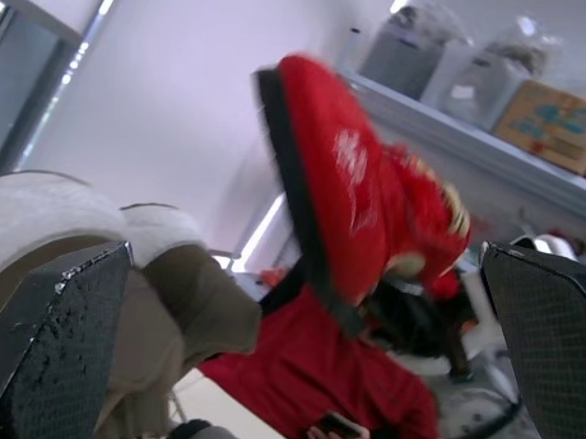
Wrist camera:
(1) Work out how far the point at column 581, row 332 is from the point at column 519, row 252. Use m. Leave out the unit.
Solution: 0.025
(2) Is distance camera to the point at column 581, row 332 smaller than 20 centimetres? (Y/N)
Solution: Y
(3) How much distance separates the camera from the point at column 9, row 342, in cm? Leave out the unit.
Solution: 6.1
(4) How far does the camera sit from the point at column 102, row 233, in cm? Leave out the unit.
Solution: 21.9
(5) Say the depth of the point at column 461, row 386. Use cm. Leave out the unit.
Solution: 33.7
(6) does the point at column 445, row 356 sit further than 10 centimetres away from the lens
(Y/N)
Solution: Y
